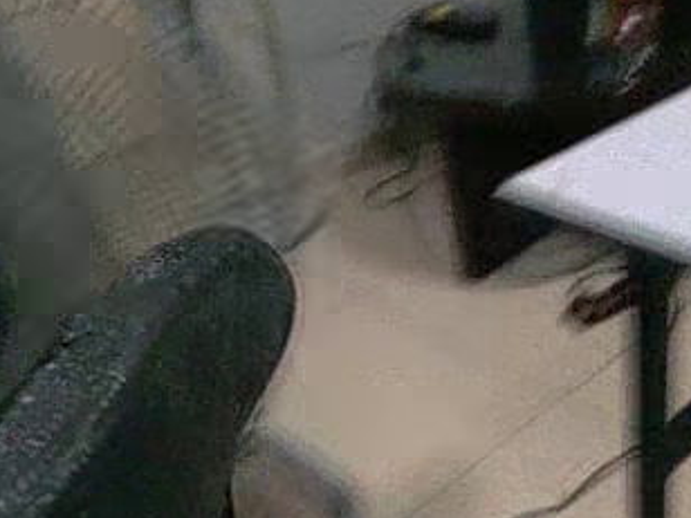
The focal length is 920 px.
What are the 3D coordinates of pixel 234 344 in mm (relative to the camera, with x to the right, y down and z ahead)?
(-10, 8, 87)

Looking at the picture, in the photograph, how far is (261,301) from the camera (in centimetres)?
9.5

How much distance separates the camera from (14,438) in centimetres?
6.7

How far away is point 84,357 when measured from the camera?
0.240 feet

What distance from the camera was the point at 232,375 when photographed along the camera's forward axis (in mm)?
86

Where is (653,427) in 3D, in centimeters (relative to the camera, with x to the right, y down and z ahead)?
(20.6, 11.3, 59.5)

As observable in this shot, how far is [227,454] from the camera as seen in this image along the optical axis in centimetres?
8.4

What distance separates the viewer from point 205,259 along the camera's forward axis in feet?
0.285

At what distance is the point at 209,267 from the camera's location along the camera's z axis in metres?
0.085

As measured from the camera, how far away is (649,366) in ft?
1.789

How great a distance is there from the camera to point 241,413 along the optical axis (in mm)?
89
